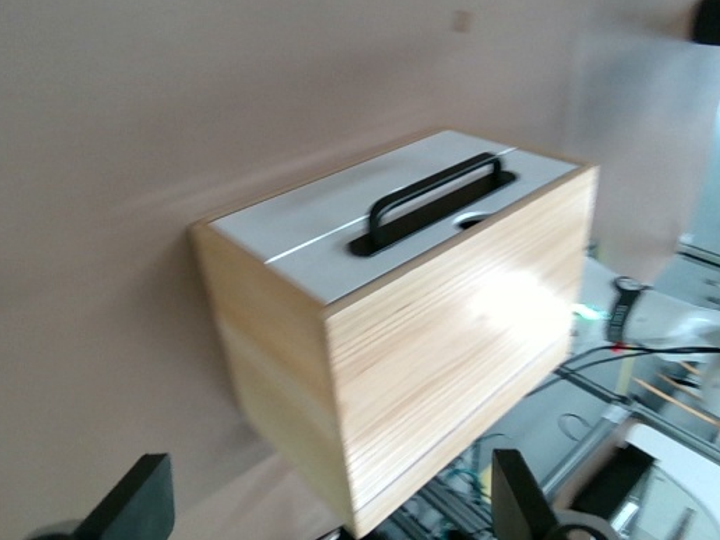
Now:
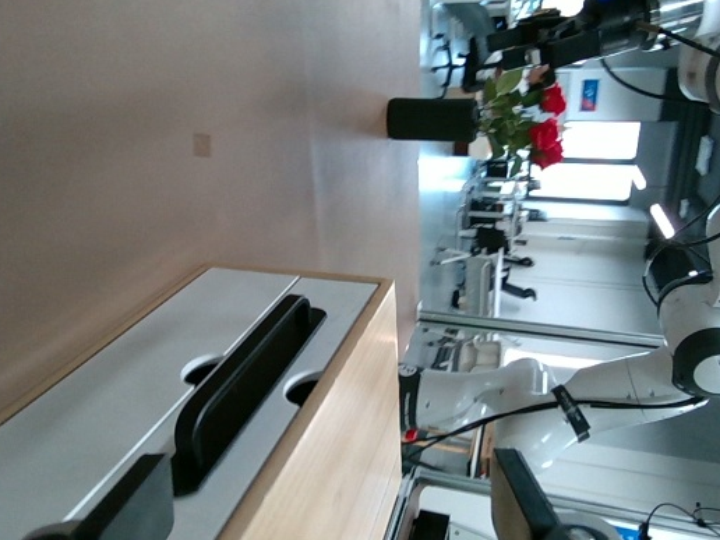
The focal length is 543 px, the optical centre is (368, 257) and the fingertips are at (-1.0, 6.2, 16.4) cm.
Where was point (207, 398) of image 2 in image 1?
[393, 201]
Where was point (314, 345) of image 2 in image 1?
[496, 197]
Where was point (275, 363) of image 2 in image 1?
[459, 201]
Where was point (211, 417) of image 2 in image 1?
[396, 221]
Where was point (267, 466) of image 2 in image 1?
[419, 257]
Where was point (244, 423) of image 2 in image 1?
[418, 230]
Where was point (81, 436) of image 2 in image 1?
[318, 212]
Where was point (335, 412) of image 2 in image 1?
[493, 246]
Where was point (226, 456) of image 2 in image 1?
[396, 244]
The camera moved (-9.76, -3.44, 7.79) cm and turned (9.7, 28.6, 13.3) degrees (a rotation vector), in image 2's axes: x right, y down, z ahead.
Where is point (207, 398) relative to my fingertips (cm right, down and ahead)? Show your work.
Match in image 1: (393, 201)
Lens distortion: small
Corrected for the turn = (393, 201) rotated by (-9.7, -28.6, -13.3) degrees = (102, 323)
Shift in x = 102 - 207 = -105 px
Pixels from centre = 102 - 368 = -266 px
Depth = (focal length * move right - pixels from centre * move ahead) / shift = (543 * (-9.76) - (-266) * 7.79) / (-105) = (-5299.68 - (-2072.14)) / (-105) = -3227.54 / (-105) = 30.7 cm
Right of the camera = (x - centre x) * depth / focal length = (207 - 368) * 30.7 / 543 = -9.1 cm
Down from the camera = (y - centre y) * depth / focal length = (398 - 257) * 30.7 / 543 = 8.0 cm
From the fingertips = (right, down, depth) - fingertips = (-9.1, 8.0, 30.7) - (-1.0, 6.2, 16.4) = (-8.1, 1.8, 14.3) cm
Between the fingers? no
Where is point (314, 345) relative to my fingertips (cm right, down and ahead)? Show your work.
Match in image 1: (496, 197)
Lens distortion: small
Corrected for the turn = (496, 197) rotated by (-9.7, -28.6, -13.3) degrees = (214, 294)
Shift in x = 214 - 314 = -100 px
Pixels from centre = 214 - 368 = -154 px
Depth = (focal length * move right - pixels from centre * move ahead) / shift = (543 * (-9.76) - (-154) * 7.79) / (-100) = (-5299.68 - (-1199.66)) / (-100) = -4100.02 / (-100) = 41.0 cm
Right of the camera = (x - centre x) * depth / focal length = (314 - 368) * 41.0 / 543 = -4.1 cm
Down from the camera = (y - centre y) * depth / focal length = (345 - 257) * 41.0 / 543 = 6.6 cm
From the fingertips = (right, down, depth) - fingertips = (-4.1, 6.6, 41.0) - (-1.0, 6.2, 16.4) = (-3.1, 0.4, 24.6) cm
Between the fingers? no
